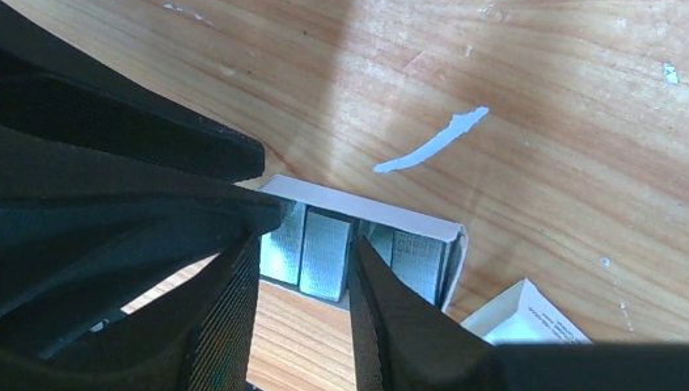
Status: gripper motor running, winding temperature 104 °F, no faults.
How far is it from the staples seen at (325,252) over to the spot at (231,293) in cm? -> 5.0
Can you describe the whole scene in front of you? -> I'm looking down at a wooden surface with light wood grain, where a small open white box holds blocks of finely ridged silvery metal that look like staples. My black gripper fingers reach in from the left and bottom, over part of the box. A torn pale strip lies above it, and part of another white item with small print shows at the lower right.
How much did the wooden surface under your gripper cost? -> I can't tell what the wooden surface cost from a photo.
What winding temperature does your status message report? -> 104 °F
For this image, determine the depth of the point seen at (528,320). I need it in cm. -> 13.9
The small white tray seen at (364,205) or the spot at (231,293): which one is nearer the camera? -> spot at (231,293)
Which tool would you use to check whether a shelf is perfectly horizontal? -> A spirit level
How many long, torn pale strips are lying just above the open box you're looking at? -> There is one.
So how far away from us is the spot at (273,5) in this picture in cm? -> 14.5
